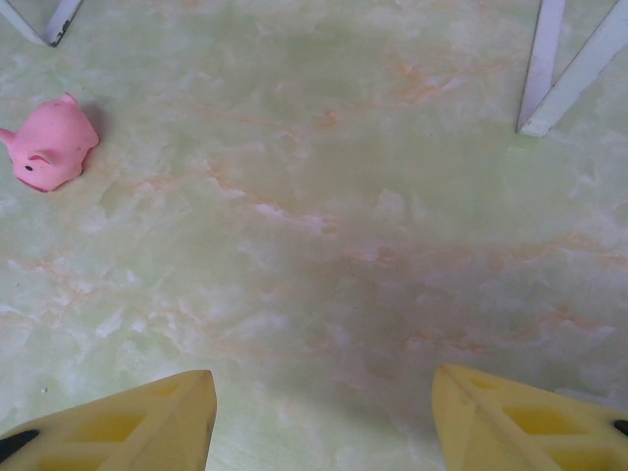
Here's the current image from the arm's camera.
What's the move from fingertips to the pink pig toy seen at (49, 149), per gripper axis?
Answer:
Left: 131 millimetres, up: 33 millimetres, forward: 115 millimetres
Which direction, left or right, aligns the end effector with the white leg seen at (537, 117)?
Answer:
Right
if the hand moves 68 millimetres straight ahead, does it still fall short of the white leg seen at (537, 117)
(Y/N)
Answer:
Y
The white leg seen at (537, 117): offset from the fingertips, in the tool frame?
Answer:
Right: 99 millimetres, up: 49 millimetres, forward: 110 millimetres
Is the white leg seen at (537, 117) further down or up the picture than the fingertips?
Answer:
Up
